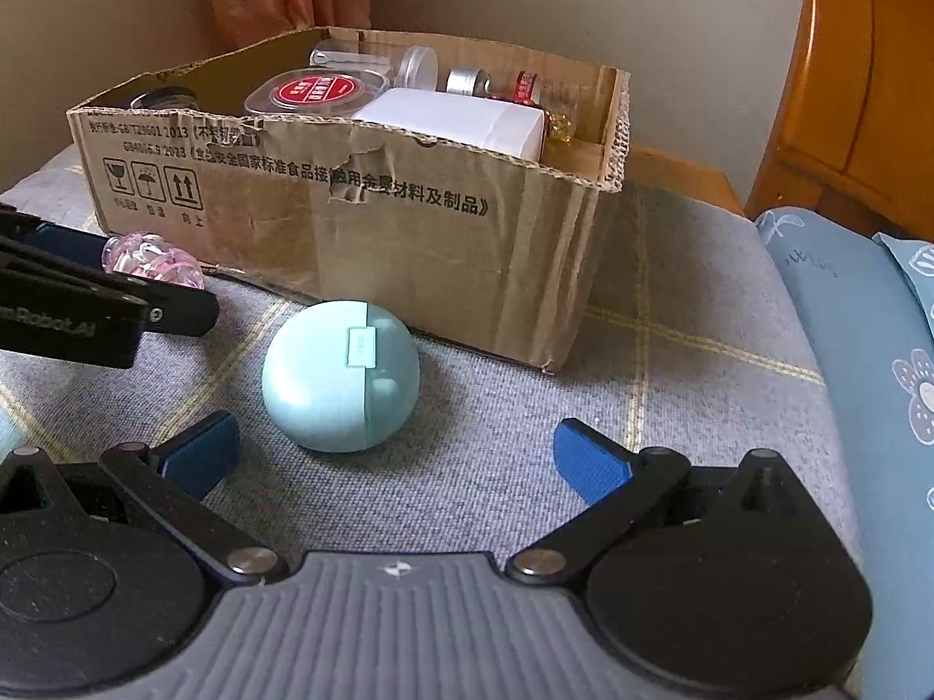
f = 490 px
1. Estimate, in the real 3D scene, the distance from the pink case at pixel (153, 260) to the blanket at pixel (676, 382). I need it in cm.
21.8
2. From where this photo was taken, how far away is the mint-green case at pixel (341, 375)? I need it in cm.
14.5
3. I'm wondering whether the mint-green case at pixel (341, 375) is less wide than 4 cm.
no
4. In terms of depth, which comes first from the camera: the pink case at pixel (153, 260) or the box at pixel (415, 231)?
box
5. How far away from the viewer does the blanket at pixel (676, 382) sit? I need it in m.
0.171
